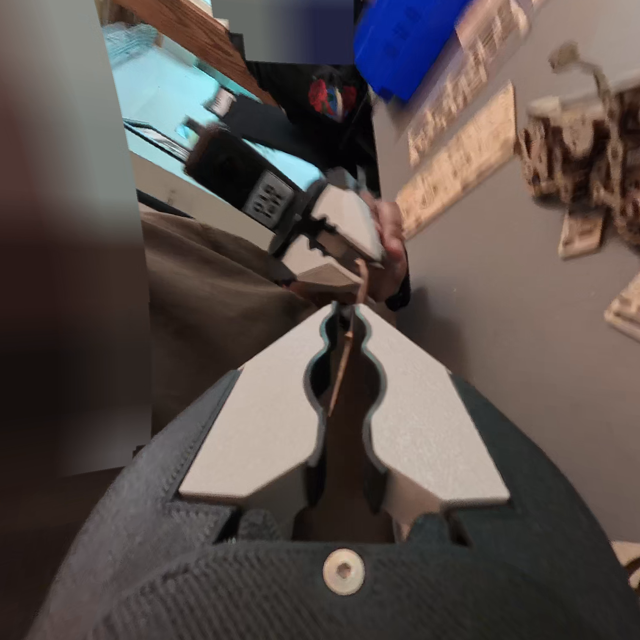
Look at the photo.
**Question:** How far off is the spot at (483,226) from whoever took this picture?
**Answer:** It's roughly 27 cm from the lens.

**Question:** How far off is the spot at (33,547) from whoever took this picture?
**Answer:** It's roughly 20 cm from the lens.

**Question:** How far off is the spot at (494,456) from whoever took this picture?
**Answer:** It's roughly 7 cm from the lens.

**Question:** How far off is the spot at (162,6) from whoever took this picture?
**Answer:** It's roughly 161 cm from the lens.

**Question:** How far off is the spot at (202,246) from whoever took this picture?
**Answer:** It's roughly 38 cm from the lens.

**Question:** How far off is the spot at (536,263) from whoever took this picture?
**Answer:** It's roughly 20 cm from the lens.

